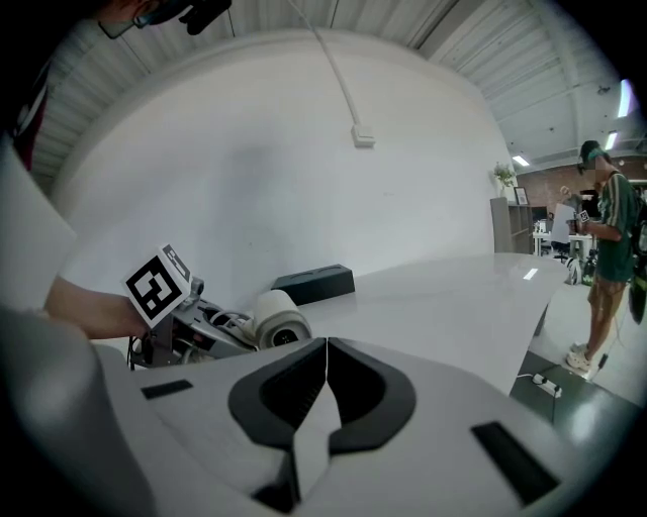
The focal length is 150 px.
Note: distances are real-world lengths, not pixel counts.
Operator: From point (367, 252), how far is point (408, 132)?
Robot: Around 66.2 cm
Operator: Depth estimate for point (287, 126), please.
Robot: Around 49.8 cm
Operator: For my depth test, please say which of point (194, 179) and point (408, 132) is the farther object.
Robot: Point (408, 132)
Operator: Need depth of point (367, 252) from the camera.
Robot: Around 59.7 cm
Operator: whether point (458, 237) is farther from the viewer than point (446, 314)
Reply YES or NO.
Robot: YES
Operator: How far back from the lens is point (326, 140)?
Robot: Around 52.9 cm
